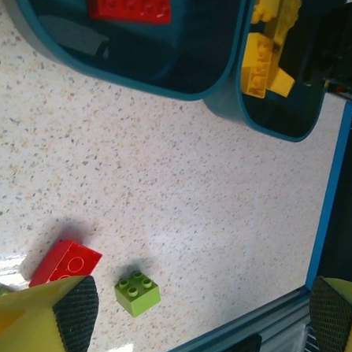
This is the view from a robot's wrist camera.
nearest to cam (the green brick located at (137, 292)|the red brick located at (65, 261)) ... the red brick
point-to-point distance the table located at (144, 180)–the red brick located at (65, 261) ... 10.1 centimetres
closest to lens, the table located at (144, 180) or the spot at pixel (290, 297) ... the table located at (144, 180)
